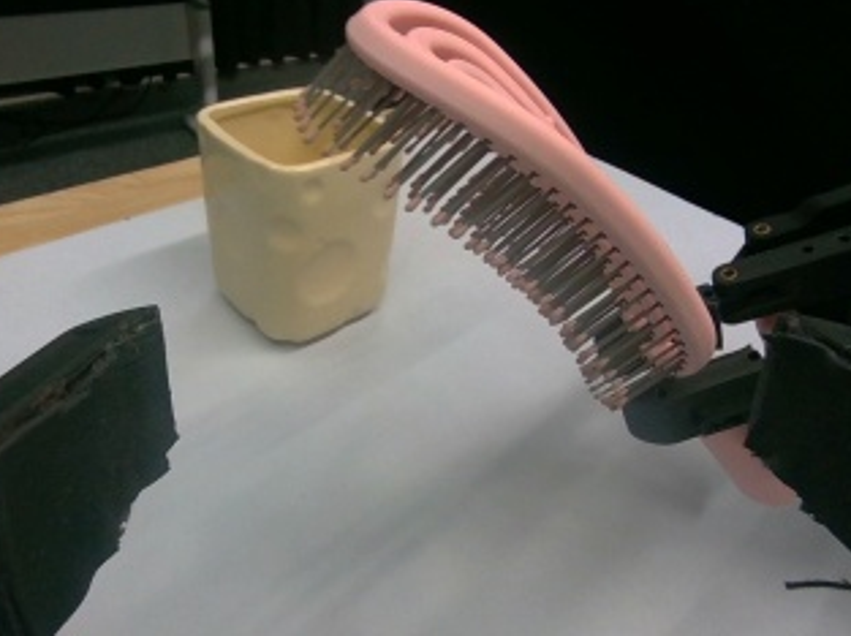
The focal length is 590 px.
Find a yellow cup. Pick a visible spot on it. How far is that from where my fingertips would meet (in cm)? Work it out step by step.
Where the fingertips would meet: pixel (455, 350), depth ≈ 11.4 cm
Yellow cup: pixel (303, 218), depth ≈ 27.2 cm
Ahead = object depth − fingertip depth = 27.2 − 11.4 = 15.8 cm
Right of the fingertips ≈ -5.6 cm
Down from the fingertips ≈ -5.0 cm
Distance = √(ahead² + right² + down²) = √(15.8² + (-5.6)² + (-5.0)²) = 17.5 cm
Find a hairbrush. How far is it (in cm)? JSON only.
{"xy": [422, 99], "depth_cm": 10.0}
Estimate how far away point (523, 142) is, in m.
0.098
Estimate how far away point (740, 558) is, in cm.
26.2
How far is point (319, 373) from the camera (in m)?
0.317
